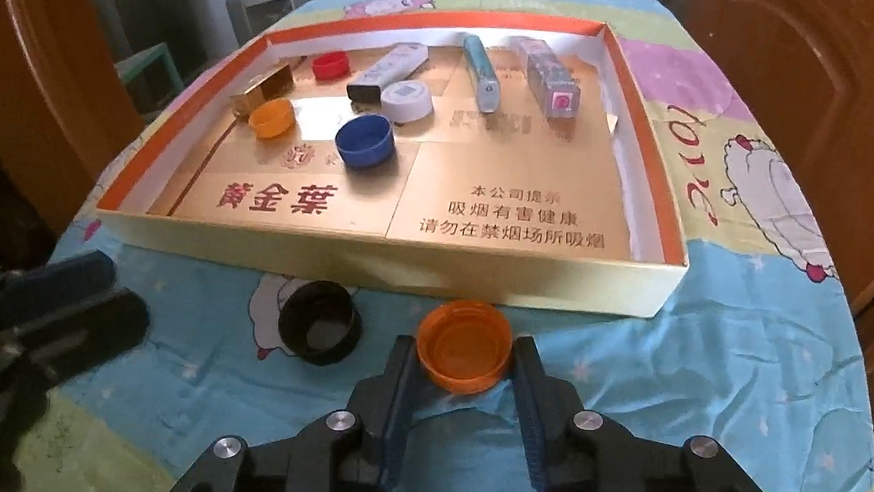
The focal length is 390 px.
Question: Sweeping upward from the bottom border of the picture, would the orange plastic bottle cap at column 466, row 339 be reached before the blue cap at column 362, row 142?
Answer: Yes.

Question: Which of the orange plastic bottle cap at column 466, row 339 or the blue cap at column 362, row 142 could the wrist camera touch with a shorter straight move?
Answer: The orange plastic bottle cap.

